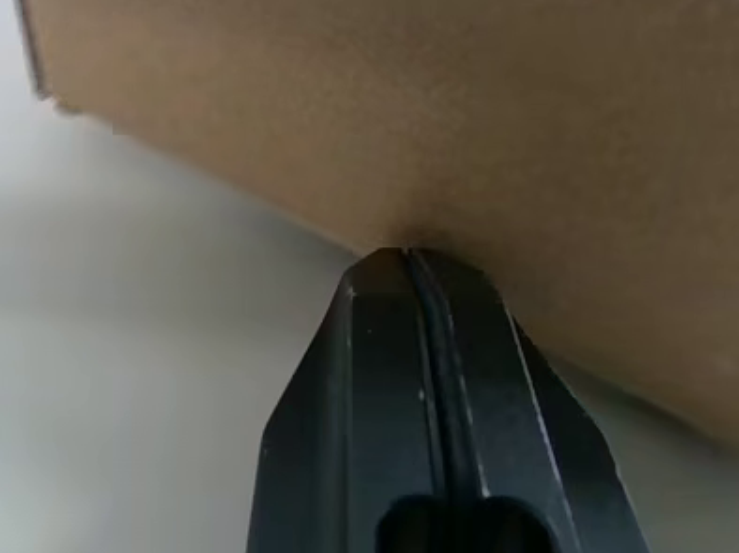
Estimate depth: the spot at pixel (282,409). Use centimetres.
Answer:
6.9
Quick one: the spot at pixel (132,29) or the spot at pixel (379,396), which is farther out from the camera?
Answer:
spot at pixel (132,29)
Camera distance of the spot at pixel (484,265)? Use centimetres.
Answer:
8.9
